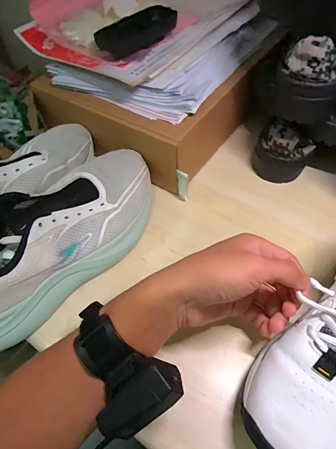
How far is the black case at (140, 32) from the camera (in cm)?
42.7
